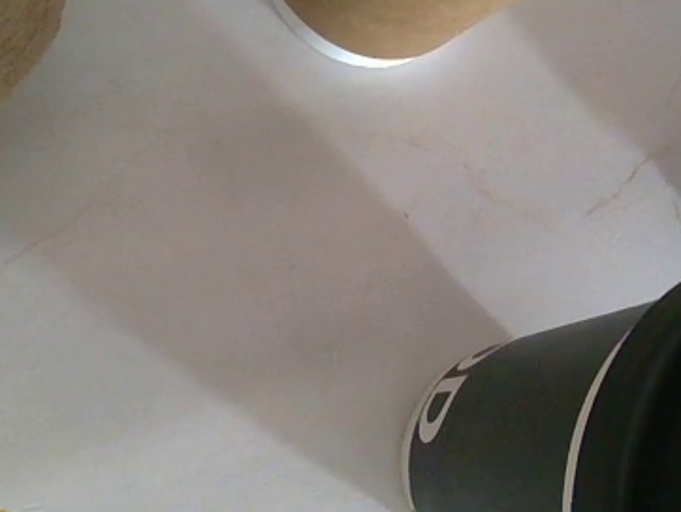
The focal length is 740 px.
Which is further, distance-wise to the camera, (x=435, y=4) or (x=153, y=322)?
(x=153, y=322)

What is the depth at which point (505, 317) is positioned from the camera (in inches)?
8.57

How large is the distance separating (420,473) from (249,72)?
11.6cm

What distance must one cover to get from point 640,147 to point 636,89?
0.067ft

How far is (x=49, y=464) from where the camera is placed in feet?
0.575

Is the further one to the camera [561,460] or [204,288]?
[204,288]

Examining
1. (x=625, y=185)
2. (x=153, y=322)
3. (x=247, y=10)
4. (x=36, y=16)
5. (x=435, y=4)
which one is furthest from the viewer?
(x=625, y=185)

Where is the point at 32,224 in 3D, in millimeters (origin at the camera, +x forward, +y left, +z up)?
(183, 74, 7)

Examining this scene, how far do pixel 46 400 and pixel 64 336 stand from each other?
0.016 m

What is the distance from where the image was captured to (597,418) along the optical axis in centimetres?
10.4

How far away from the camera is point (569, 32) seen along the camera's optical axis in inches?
9.47

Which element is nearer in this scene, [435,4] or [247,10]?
[435,4]

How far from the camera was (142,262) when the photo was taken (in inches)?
7.43

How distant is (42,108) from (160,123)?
0.028 meters

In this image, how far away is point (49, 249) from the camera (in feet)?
0.600

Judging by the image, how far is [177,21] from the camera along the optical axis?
0.201 metres

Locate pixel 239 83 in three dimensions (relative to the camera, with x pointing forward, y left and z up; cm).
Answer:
(20.4, 2.7, 4.7)

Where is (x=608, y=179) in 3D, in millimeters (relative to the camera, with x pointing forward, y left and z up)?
(237, -87, 25)

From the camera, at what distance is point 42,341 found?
0.179 metres

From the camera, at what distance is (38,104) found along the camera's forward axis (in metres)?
0.187

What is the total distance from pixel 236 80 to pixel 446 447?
0.111 meters

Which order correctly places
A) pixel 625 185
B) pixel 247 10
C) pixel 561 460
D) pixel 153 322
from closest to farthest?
pixel 561 460 < pixel 153 322 < pixel 247 10 < pixel 625 185

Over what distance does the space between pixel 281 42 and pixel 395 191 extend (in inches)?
2.07
